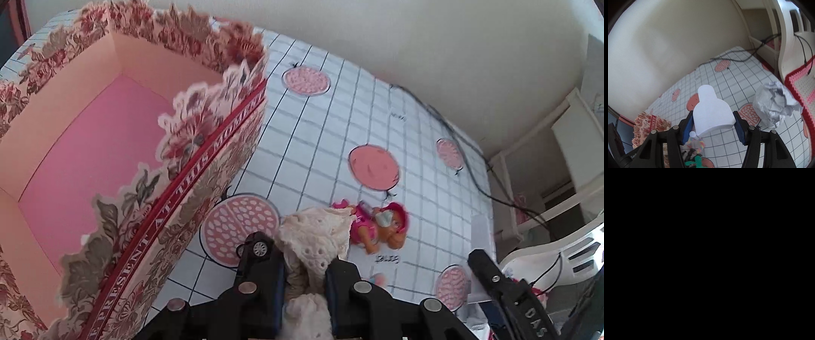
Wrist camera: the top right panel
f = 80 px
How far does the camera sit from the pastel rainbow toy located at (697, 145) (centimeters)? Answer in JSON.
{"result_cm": 18.2}

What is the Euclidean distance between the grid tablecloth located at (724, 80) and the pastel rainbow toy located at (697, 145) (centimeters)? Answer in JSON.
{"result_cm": 21.4}

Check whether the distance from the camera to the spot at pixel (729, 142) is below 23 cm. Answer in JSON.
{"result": true}

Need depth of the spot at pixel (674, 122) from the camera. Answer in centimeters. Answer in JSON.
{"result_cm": 27.1}

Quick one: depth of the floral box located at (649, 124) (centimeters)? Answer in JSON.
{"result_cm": 19.2}

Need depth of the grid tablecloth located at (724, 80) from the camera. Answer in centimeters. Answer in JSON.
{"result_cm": 25.6}

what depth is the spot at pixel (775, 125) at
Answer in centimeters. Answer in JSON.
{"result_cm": 9.4}

